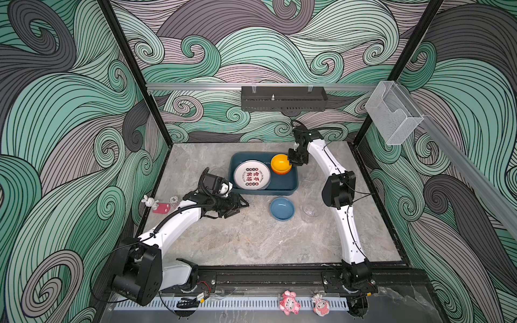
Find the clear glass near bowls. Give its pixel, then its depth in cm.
(311, 210), 93.1 cm
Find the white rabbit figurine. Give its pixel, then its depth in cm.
(149, 201), 89.0 cm
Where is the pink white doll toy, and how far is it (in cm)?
(321, 306), 67.1 cm
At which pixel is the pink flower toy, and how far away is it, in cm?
(288, 303), 67.4 cm
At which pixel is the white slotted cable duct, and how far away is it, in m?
(158, 303), 0.707 m
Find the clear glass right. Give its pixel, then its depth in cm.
(308, 175), 106.6 cm
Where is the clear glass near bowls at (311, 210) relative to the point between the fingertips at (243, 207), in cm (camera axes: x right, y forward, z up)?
31.5, 10.6, -3.9
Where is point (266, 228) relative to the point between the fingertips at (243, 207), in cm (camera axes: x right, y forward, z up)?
10.0, 6.7, -11.2
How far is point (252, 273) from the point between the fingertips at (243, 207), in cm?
25.7
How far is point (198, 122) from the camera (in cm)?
117.2
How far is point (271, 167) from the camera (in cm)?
105.5
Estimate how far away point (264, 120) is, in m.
1.156
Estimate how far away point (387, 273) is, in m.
0.780
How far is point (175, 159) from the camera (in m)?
1.166
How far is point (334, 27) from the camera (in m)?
0.809
